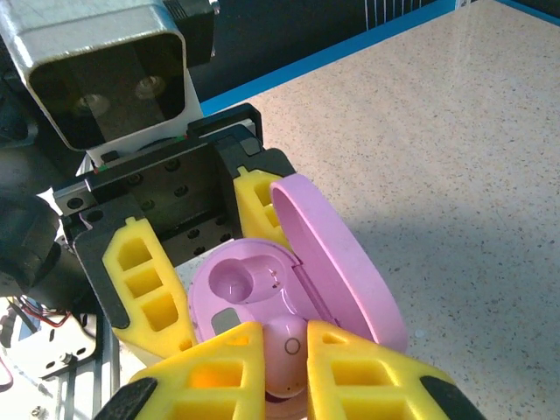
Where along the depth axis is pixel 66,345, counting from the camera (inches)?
14.5 in.
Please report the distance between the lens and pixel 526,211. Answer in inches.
13.4 in.
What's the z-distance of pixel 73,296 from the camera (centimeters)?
38.6 cm.
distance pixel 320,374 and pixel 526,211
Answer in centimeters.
36.5 cm.
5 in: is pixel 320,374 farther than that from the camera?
No.
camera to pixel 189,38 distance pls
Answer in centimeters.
11.3 cm.
